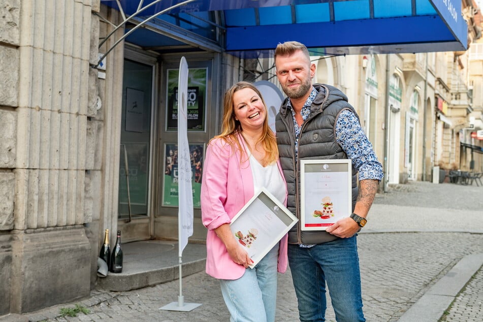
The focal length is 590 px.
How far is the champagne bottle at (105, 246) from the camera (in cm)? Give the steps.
Edge pixels: (106, 229), (108, 268)
Real span ~ 41.4 cm
Span in the image = sqrt((108 - 106)**2 + (268 - 229)**2) = 39 px
Depth = focal length * real span / span in the image = 590 * 41.4 / 39 = 626.3 cm
